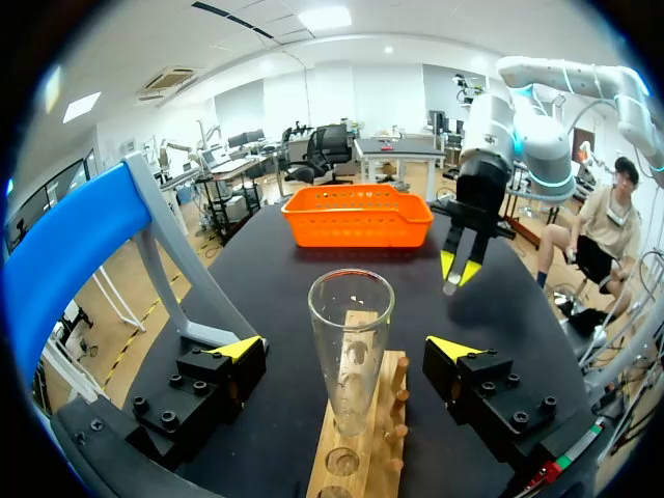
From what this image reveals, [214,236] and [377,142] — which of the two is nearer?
[377,142]

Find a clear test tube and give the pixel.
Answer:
[350,353]

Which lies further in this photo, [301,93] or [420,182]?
[301,93]

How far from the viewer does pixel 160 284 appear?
213mm

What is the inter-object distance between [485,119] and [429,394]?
41.3 centimetres

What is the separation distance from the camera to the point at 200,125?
200.5 centimetres

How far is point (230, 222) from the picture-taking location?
2.292m

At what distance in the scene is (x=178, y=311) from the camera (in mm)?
254

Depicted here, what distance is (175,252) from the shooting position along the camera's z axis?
0.162 meters

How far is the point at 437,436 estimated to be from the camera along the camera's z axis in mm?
155

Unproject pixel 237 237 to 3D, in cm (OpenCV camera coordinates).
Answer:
(-27.6, -5.9, 52.7)

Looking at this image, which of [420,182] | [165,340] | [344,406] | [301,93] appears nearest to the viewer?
[344,406]

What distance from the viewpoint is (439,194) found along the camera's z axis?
2770 millimetres

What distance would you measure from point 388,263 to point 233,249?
35.1 centimetres

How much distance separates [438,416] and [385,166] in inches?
152.97

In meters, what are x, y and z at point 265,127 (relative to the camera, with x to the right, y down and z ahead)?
(-1.941, -3.313, 4.542)

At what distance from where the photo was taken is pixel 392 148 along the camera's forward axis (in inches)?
62.94

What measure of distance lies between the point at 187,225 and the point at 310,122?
11.681 feet
